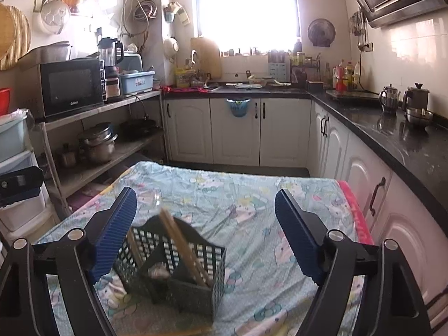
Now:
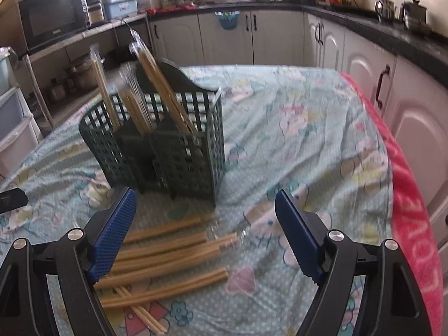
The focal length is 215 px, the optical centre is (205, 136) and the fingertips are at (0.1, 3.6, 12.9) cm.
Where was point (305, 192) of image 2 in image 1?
[285, 315]
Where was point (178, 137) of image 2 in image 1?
[190, 286]
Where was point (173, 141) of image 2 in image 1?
[185, 287]
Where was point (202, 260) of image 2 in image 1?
out of view
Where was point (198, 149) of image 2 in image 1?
[203, 284]
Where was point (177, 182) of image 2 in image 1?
[184, 304]
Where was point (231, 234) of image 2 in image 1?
out of view
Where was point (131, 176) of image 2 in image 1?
[144, 288]
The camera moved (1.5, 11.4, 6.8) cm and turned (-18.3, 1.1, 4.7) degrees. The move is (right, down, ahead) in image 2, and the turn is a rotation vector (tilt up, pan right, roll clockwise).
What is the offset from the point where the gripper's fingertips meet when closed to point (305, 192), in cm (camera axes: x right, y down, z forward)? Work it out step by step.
In image 1: (285, 315)
Lens distortion: too large to triangulate
Estimated depth ≈ 23.7 cm
Right of the camera ≈ 12.3 cm
Down from the camera ≈ 6.9 cm
Offset = (right, down, depth) − fingertips = (12.3, 6.9, 23.7) − (0.1, 3.6, 12.9) = (12.2, 3.3, 10.8) cm
Between the fingers? no
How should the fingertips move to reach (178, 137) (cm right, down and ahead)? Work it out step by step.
In image 1: (190, 286)
Lens distortion: too large to triangulate
Estimated depth ≈ 20.9 cm
Right of the camera = (x − centre x) × depth / focal length = (178 − 205) × 20.9 / 215 = -2.6 cm
Down from the camera = (y − centre y) × depth / focal length = (137 − 136) × 20.9 / 215 = 0.1 cm
Offset = (right, down, depth) − fingertips = (-2.6, 0.1, 20.9) − (0.1, 3.6, 12.9) = (-2.7, -3.5, 8.0) cm
Between the fingers? no
